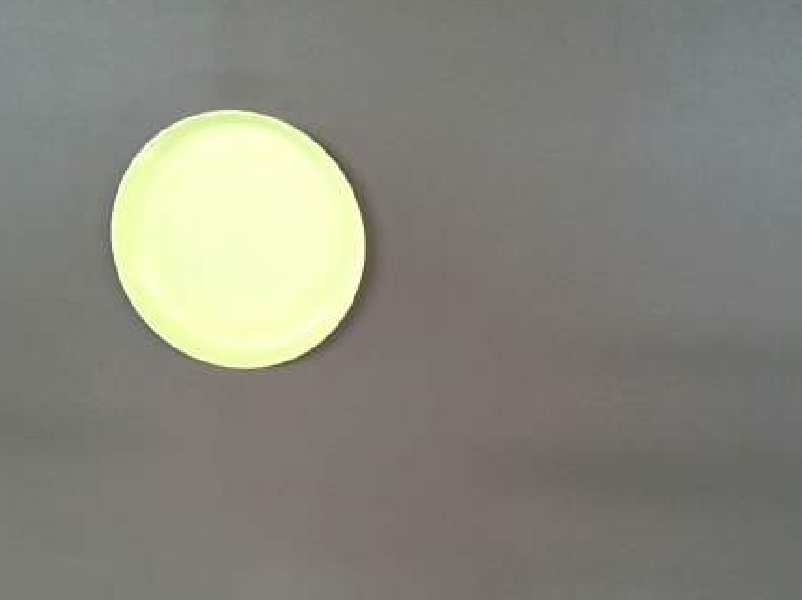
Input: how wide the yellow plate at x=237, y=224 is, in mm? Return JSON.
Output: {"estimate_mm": 187}
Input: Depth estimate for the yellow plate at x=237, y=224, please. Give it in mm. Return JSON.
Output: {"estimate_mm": 537}
